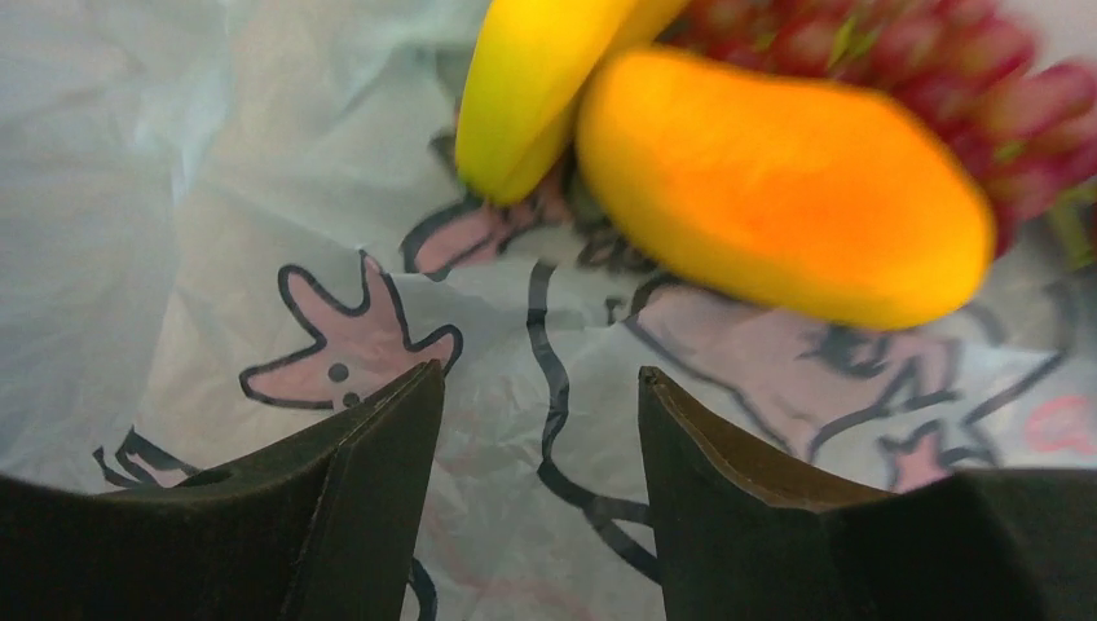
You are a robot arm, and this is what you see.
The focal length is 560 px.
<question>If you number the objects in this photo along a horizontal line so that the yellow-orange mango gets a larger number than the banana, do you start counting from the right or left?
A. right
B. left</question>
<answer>B. left</answer>
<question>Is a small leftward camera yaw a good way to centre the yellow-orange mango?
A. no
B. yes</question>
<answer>A. no</answer>
